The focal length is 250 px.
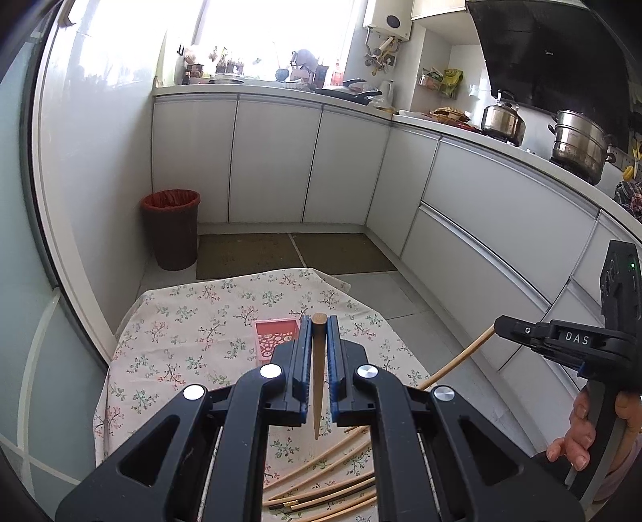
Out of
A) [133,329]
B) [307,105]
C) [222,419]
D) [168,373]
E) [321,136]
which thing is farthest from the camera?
[321,136]

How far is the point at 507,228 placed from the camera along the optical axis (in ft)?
2.113

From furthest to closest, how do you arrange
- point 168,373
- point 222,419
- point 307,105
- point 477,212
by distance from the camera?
point 307,105 > point 477,212 > point 168,373 > point 222,419

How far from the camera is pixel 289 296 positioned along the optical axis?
57.7 cm

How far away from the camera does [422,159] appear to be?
996 millimetres

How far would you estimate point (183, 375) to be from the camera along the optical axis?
0.353 metres

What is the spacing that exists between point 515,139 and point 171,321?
139.6 centimetres

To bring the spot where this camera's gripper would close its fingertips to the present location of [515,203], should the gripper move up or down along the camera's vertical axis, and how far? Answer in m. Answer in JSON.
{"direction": "up", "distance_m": 0.228}

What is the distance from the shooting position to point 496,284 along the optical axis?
0.697 meters

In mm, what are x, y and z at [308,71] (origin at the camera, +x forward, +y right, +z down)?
(1200, -77, -1191)

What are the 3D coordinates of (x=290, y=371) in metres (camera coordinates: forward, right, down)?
(0.084, -0.011, 0.040)

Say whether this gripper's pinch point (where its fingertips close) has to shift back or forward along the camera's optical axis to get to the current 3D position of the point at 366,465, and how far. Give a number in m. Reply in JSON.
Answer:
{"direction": "forward", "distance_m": 0.151}

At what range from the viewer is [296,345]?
9.9 cm

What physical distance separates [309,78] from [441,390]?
1708mm

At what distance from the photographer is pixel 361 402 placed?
0.070 metres

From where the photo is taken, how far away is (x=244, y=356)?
0.422 meters

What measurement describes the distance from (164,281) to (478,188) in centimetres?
128.5

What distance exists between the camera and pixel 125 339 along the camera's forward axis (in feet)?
1.208

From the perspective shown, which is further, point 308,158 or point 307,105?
point 308,158

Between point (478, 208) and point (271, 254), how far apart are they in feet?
3.069

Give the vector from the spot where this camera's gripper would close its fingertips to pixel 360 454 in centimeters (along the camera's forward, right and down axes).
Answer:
(16.7, 6.2, 26.4)

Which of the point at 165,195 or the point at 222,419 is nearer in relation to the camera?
the point at 222,419

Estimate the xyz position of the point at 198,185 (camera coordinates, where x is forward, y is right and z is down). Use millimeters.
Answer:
(1040, -588, -370)

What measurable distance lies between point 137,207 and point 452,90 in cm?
191.5

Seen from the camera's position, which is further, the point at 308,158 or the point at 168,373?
the point at 308,158

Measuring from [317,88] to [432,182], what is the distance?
0.878m

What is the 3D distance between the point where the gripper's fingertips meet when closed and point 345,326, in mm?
424
